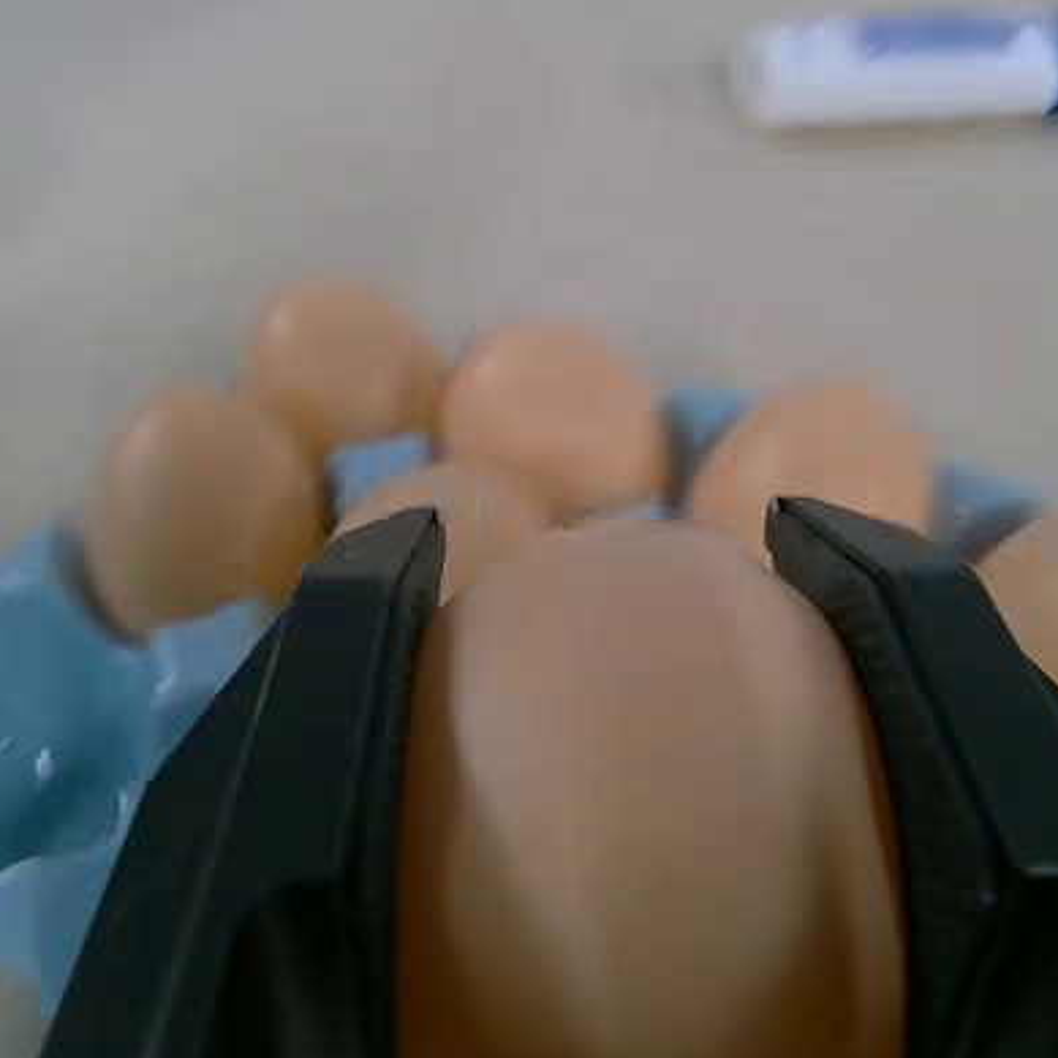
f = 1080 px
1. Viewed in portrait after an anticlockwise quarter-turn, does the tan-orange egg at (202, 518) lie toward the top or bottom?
bottom
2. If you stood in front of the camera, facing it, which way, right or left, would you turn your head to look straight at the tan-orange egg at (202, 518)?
right
